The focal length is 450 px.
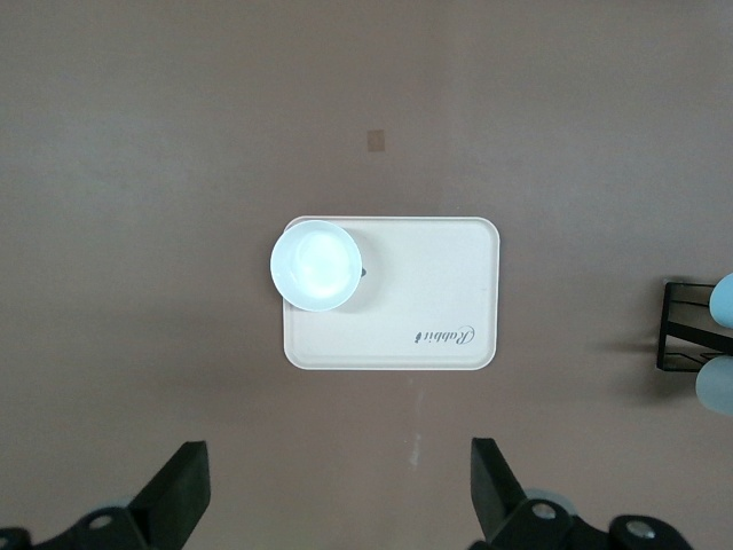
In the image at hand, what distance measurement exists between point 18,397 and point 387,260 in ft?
1.90

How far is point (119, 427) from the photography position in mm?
655

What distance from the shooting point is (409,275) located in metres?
0.63

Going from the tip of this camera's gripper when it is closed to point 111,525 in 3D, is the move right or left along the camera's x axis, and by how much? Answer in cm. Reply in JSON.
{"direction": "left", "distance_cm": 4.9}

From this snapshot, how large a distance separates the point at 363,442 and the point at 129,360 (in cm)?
36.4

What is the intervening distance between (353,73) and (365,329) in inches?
14.01

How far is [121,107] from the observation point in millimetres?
609

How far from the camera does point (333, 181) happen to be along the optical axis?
62.1cm

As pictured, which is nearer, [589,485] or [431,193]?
[431,193]

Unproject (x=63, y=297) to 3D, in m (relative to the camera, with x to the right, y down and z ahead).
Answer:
(-0.443, 0.025, 0.636)

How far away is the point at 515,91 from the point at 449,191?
0.541ft

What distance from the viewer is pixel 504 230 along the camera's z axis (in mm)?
629

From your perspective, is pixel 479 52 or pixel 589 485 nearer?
pixel 479 52

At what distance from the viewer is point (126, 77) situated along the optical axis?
1.986ft

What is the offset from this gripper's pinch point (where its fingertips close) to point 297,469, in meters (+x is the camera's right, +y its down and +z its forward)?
(-0.099, 0.221, 0.498)

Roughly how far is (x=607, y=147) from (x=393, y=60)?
32.3 centimetres

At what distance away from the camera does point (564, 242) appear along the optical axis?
631 mm

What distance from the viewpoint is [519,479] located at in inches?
26.21

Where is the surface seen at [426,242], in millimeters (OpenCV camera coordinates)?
(80, -53, 628)

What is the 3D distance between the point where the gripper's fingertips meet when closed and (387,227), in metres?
0.48

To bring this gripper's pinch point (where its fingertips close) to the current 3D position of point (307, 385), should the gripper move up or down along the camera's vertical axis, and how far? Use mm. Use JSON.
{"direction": "down", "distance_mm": 92}

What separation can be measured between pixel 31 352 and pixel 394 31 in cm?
69.2

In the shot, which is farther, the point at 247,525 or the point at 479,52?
the point at 247,525

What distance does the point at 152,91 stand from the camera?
607 millimetres

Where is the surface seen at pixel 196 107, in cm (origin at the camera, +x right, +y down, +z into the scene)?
(-24.0, -23.9, 61.0)
